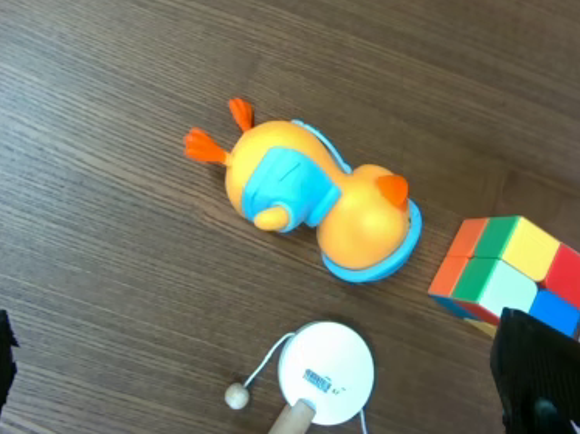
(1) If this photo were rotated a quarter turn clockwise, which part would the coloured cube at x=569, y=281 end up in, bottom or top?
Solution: bottom
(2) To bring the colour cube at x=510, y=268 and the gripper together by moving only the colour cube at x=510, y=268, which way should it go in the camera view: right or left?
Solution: left
